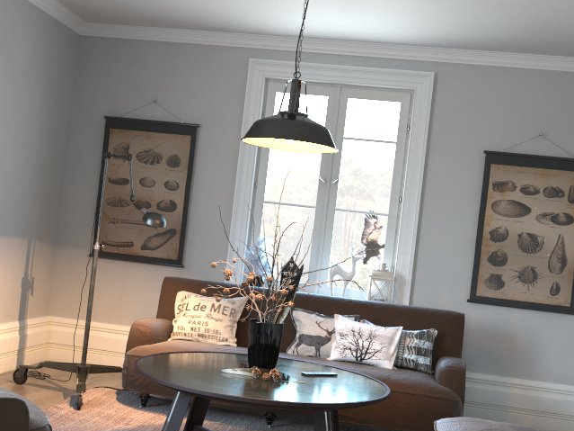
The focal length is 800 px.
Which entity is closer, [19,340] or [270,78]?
[19,340]

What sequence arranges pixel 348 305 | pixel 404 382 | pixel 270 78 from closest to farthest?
pixel 404 382 → pixel 348 305 → pixel 270 78

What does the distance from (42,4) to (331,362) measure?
10.8ft

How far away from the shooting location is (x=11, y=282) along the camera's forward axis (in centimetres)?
581

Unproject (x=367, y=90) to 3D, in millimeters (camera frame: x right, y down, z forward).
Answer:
(625, -964, 6187)

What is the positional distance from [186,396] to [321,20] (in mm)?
3008

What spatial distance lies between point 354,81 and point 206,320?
7.16 feet

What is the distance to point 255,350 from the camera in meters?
4.00

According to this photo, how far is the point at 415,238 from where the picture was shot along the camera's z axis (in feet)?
19.7

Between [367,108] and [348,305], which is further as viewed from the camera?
[367,108]

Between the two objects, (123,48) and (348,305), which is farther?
(123,48)

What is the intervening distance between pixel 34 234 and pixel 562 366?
4081 mm

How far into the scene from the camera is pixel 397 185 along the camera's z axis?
20.1 ft

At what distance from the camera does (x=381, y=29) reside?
568 cm

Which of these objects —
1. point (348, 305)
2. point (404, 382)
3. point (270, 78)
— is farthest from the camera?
point (270, 78)

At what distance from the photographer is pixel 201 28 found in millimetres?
6225

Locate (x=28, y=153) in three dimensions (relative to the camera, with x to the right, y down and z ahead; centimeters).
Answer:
(-190, -45, 587)

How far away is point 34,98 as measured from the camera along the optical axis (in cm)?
588

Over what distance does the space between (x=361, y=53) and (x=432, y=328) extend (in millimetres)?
2191

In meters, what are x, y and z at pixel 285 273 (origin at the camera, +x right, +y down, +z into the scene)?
(-0.01, 0.46, 6.23)

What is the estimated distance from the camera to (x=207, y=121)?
6.34 metres

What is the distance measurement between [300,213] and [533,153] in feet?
5.92

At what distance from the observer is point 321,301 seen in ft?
18.1
